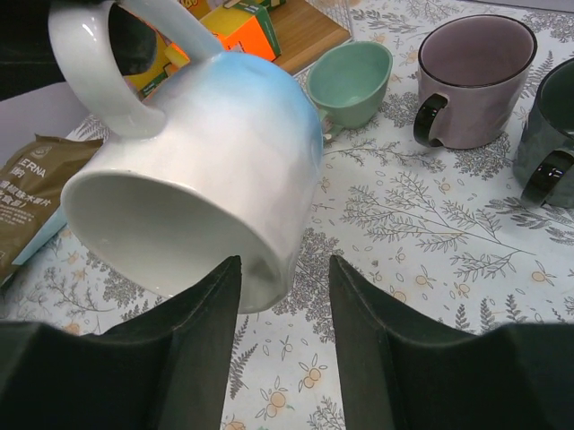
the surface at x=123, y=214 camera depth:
13.8cm
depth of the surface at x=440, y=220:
32.1cm
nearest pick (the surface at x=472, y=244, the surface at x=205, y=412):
the surface at x=205, y=412
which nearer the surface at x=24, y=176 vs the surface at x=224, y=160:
the surface at x=224, y=160
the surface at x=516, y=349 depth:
3.4cm
